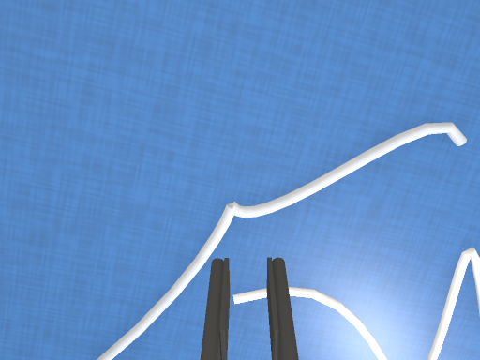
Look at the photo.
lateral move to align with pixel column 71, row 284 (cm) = left 9.7
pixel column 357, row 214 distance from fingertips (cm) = 9.2
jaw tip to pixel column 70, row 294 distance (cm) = 12.1
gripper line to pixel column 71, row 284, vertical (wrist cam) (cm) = down 4.7
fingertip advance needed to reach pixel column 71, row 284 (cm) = 4.8
